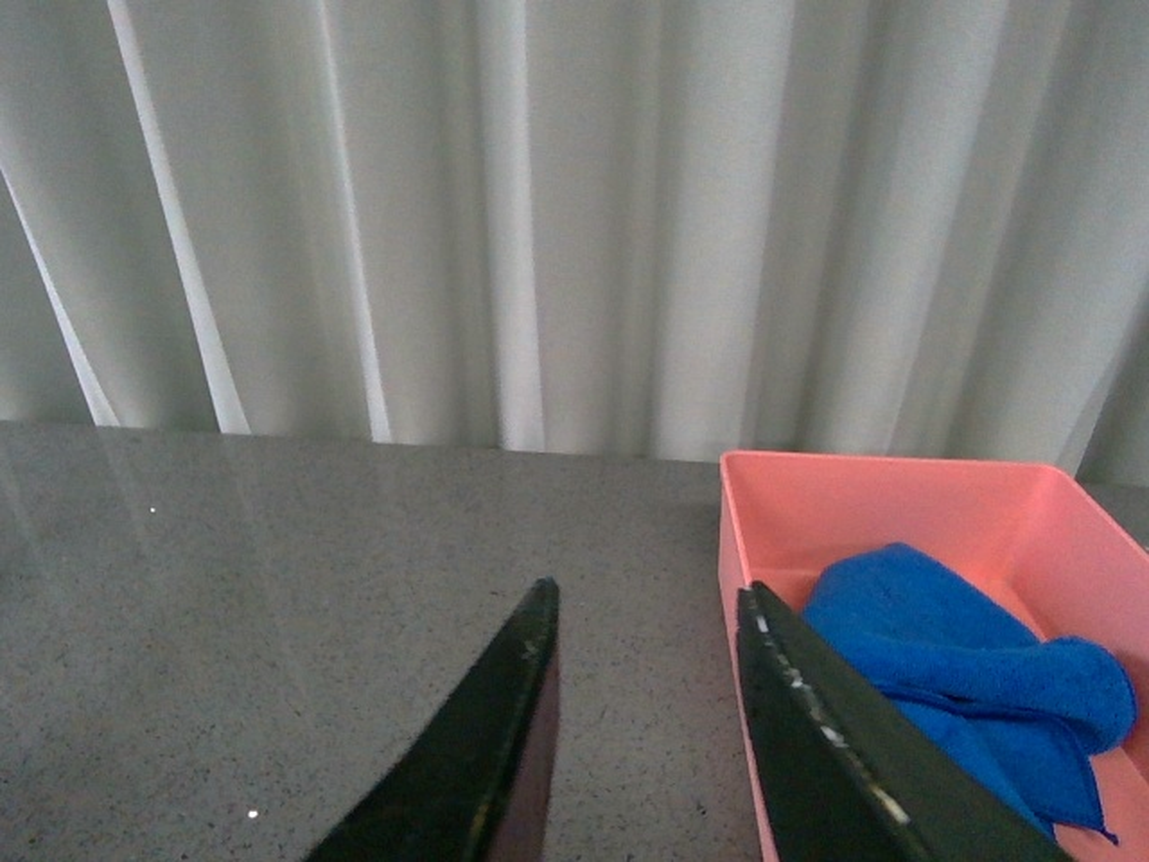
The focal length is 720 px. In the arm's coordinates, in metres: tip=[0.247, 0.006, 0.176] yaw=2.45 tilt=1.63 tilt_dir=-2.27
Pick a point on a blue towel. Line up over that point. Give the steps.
Blue towel: pixel (970, 667)
Going straight down, the gripper lands: below the image
Gap right in the image ≈ 0.201 m
Gap up in the image ≈ 0.206 m
Image right, in the arm's axes = (cos(yaw), sin(yaw)) = (cos(2.45), sin(2.45)) = (-0.770, 0.638)
Image up, in the arm's axes = (-sin(yaw), cos(yaw)) = (-0.638, -0.770)
Move = gap right × image right + gap up × image up = 0.201 × (-0.770, 0.638) + 0.206 × (-0.638, -0.770) = (-0.286, -0.030) m
Target = tip + move = (0.247, 0.006) + (-0.286, -0.030) = (-0.039, -0.024) m
Length of the move = √((-0.286)² + (-0.030)²) = 0.288 m
Lined up before moving (within 0.02 m)? 0.288 ≥ 0.02, so no
